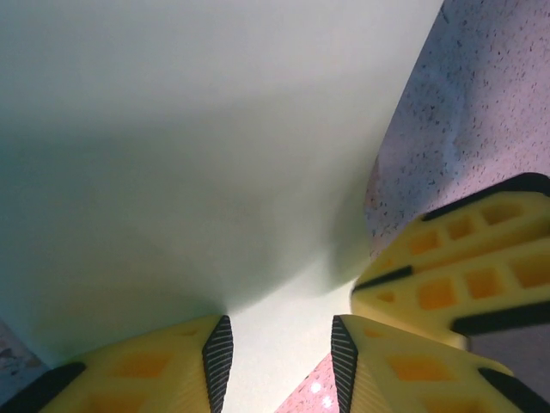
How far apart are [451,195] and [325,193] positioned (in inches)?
3.68

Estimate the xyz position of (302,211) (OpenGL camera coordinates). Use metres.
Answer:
(0.008, -0.002, -0.100)

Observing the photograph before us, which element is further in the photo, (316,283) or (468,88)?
(468,88)

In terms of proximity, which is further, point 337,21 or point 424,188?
point 424,188

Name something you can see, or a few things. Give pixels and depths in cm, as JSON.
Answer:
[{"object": "paper", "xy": [198, 155], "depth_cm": 7.4}]

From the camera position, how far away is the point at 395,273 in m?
0.104

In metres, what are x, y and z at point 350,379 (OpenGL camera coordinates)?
(0.017, -0.039, -0.074)

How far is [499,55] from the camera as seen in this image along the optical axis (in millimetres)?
155

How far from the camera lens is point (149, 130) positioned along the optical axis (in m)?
0.066

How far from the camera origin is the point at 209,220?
81 millimetres

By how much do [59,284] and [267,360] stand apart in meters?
0.070

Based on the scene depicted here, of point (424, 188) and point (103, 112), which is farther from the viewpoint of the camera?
point (424, 188)

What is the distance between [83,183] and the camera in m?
0.061

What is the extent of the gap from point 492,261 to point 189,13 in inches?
3.67

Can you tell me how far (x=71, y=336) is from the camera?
68 millimetres

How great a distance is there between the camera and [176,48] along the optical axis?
0.065 m

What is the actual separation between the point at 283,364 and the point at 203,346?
55mm

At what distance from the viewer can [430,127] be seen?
13.3 centimetres
